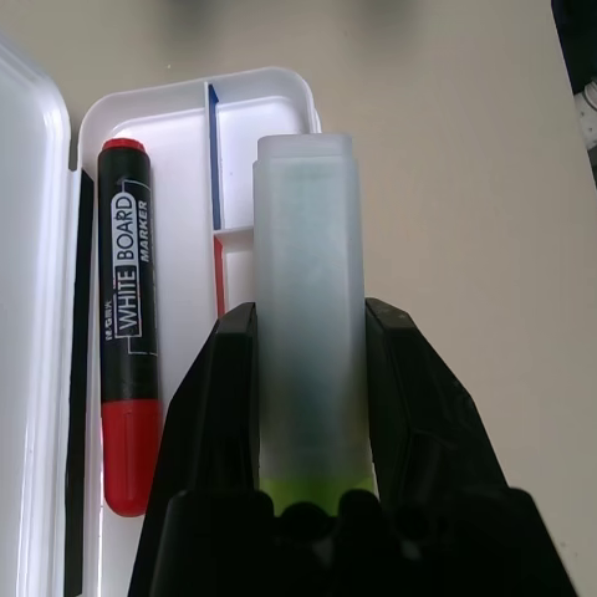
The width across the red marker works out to 17 mm.
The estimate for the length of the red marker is 123 mm.
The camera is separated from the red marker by 147 mm.
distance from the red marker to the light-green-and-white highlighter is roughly 68 mm
